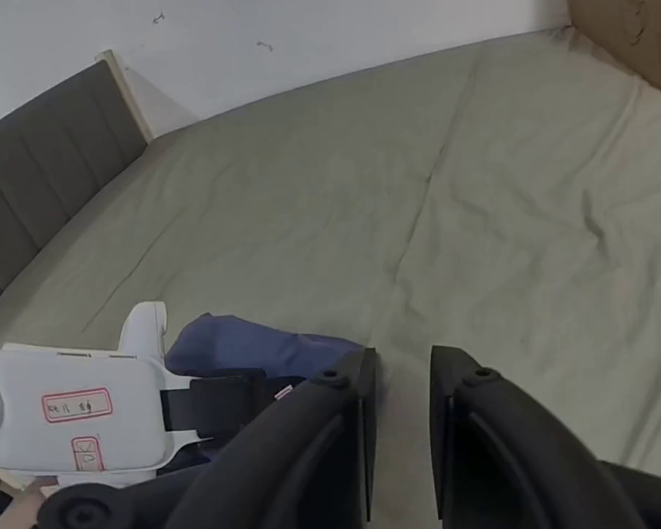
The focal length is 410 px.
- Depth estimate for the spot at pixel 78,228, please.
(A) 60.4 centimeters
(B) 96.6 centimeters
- B
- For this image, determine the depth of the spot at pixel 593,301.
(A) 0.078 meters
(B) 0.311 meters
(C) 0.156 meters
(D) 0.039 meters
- B
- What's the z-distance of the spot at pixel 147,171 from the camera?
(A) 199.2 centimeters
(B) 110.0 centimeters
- B
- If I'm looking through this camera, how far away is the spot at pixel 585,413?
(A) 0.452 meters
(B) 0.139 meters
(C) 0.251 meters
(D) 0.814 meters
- C
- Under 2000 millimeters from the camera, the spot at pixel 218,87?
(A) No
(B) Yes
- B
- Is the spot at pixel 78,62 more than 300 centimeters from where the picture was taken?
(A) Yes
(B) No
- B
